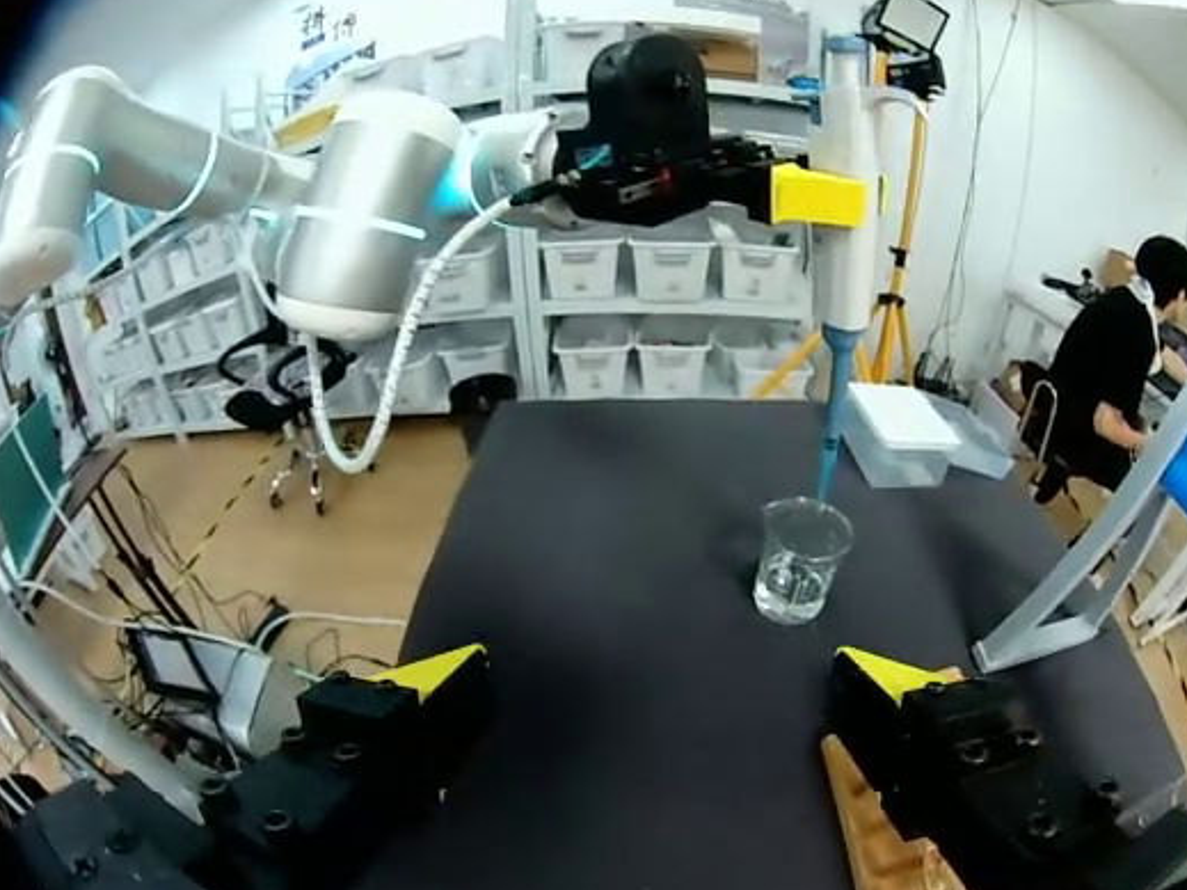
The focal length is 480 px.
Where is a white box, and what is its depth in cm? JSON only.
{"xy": [591, 344], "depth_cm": 188.6}
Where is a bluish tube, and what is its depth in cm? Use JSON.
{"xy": [840, 339], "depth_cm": 23.0}
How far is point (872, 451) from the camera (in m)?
0.494
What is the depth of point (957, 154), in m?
1.612
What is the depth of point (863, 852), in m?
0.206
